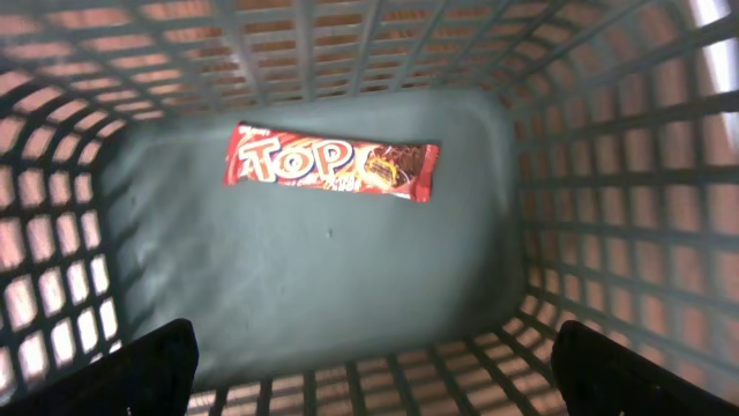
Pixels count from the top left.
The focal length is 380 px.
What is the forward (approach-axis) distance from the jaw tips to the container at pixel (373, 304)?
a) 32cm
b) 19cm
Answer:
b) 19cm
